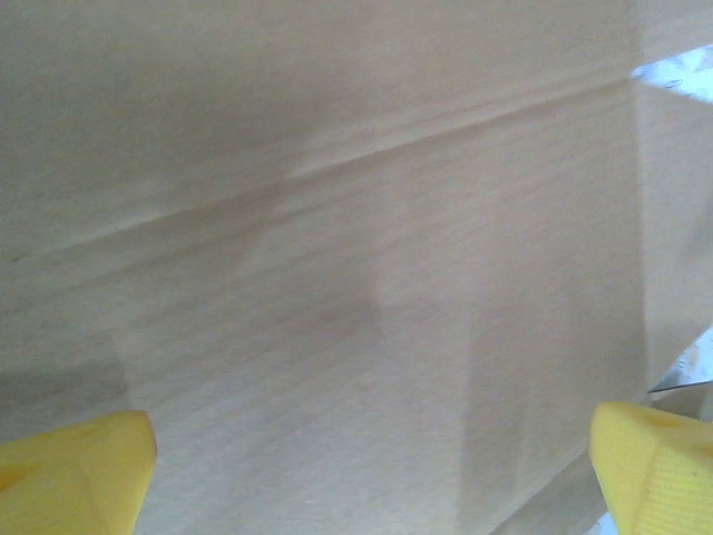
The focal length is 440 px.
Measured from the camera, the point at (510, 436) is 179 mm away.
The 3D distance between the point at (372, 270) and the point at (538, 381) comes to 98 mm.
The distance from the camera to the point at (402, 484) is 153 mm.
The real-world distance between the point at (42, 158) and the point at (72, 309) is approximately 34 mm.
